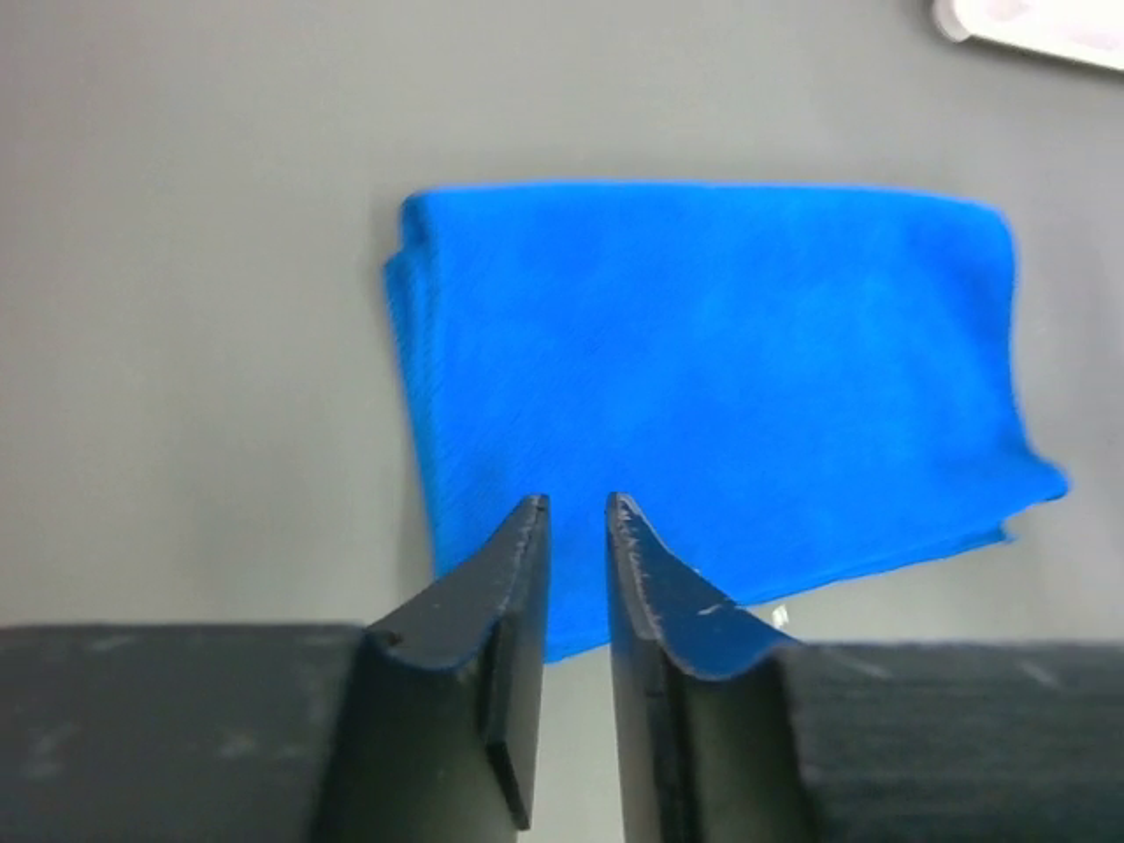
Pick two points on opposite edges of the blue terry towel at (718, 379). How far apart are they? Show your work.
Real span ≈ 17.6 cm
Opposite edges: (675, 185), (767, 598)
Apparent span = √((767 - 675)² + (598 - 185)²) = 423 px
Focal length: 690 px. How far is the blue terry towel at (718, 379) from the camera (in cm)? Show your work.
Distance = focal length · real span / apparent span = 690 · 17.6 / 423 = 28.7 cm
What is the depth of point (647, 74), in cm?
30.3
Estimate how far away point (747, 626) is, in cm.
7.9
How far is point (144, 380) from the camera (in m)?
0.213
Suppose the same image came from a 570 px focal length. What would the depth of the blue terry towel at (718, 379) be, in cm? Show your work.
Distance = focal length · real span / apparent span = 570 · 17.6 / 423 = 23.7 cm
